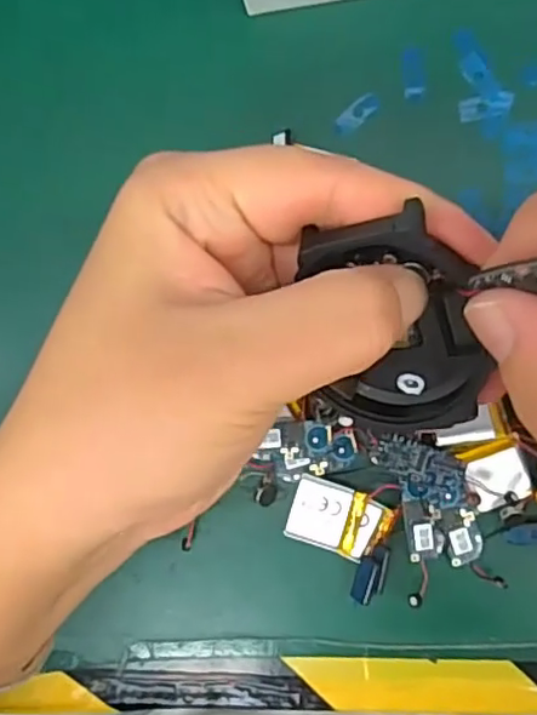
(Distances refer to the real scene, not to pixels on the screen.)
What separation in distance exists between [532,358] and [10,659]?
0.158 meters

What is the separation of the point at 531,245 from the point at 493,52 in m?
0.131

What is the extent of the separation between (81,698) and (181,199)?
184 millimetres

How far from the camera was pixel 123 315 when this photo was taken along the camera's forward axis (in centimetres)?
15.3

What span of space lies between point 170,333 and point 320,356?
1.22 inches

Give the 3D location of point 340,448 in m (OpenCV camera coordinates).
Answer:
(0.024, 0.030, 0.238)

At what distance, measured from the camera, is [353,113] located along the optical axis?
0.791 ft

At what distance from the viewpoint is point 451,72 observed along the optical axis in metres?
0.238

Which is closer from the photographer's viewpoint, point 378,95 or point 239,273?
point 239,273

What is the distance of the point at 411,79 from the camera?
240 mm

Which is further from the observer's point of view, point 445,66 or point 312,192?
point 445,66

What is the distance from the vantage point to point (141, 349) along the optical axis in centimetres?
14.7

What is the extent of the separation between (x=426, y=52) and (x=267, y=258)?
0.113 m

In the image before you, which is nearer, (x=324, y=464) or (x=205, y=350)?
(x=205, y=350)

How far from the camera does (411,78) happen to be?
0.240 metres

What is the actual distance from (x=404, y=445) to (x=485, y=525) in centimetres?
4.1

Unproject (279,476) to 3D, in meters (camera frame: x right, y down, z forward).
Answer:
(0.004, 0.040, 0.239)

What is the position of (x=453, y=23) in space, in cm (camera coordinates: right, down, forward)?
(6.0, -10.7, 24.0)

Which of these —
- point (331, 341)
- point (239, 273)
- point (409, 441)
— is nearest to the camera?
point (331, 341)

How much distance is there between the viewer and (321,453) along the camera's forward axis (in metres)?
0.236

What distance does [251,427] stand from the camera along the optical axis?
146 millimetres

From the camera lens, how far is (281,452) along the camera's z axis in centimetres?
23.4

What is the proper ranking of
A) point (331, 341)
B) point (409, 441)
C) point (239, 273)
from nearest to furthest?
point (331, 341) → point (239, 273) → point (409, 441)
